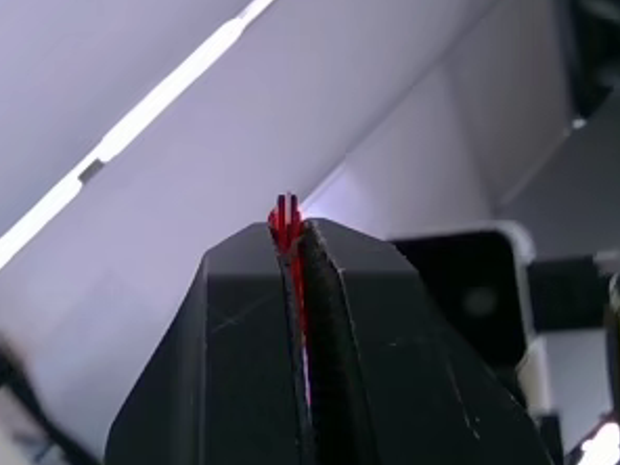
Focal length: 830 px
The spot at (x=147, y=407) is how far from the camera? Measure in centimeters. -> That's 7 centimeters.
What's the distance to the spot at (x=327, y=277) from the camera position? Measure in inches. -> It's 3 inches away.
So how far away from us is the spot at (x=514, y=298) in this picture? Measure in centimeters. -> Roughly 23 centimeters.
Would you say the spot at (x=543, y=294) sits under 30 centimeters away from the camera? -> Yep
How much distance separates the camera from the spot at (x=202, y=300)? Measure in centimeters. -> Its depth is about 7 centimeters.
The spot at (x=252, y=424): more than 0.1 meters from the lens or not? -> Nope
